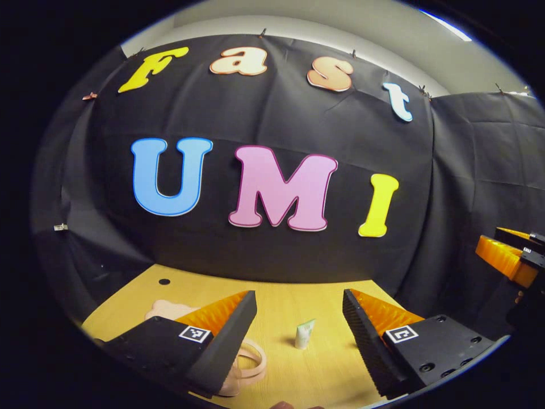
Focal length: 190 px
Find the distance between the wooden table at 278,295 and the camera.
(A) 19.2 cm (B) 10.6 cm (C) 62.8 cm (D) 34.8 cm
C
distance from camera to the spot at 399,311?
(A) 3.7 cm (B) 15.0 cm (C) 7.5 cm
C
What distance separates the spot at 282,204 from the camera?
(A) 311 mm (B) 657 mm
B
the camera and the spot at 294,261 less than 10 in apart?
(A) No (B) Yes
A
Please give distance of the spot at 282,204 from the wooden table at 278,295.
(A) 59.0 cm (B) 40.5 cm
B
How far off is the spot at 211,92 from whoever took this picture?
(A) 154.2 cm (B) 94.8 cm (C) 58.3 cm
C
